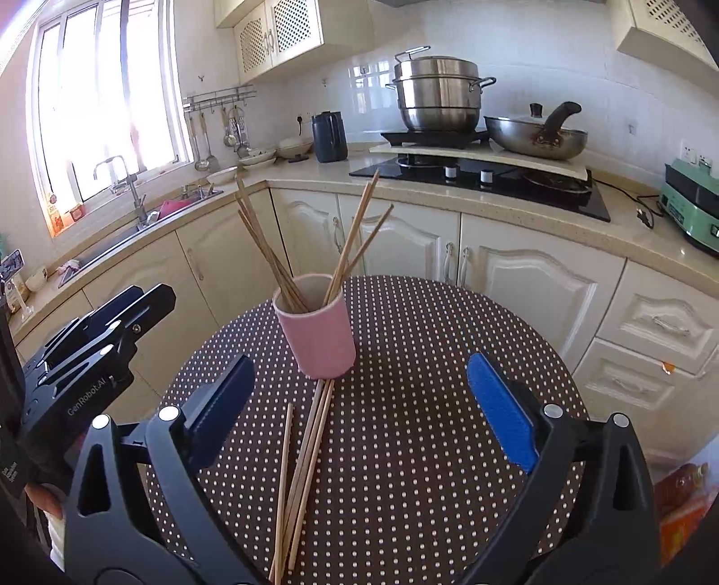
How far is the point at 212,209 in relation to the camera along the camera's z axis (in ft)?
3.02

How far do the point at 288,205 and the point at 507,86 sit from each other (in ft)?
3.27

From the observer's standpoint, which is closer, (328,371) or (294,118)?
(328,371)

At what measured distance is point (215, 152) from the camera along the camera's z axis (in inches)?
52.21

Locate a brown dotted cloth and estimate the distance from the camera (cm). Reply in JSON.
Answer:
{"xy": [450, 342], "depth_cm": 36.1}

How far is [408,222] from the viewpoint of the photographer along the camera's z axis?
0.72 m

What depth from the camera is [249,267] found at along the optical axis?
1.12 meters

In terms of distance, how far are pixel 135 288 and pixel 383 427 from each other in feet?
0.91

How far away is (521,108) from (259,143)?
1450 millimetres

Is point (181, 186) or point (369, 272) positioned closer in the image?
point (369, 272)

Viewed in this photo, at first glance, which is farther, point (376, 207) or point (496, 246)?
point (376, 207)

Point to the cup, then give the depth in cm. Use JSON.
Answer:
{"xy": [319, 333], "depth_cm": 29.4}

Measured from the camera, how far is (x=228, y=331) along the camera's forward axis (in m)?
0.43

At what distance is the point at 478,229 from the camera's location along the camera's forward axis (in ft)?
1.95

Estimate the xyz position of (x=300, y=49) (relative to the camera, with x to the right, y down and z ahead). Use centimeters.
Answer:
(-26.4, -99.8, 89.4)

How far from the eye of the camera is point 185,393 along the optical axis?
0.32m

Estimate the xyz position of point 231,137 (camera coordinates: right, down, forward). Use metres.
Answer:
(-0.759, -0.817, 1.349)

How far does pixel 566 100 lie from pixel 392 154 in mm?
767

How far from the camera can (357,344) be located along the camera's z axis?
0.38 meters
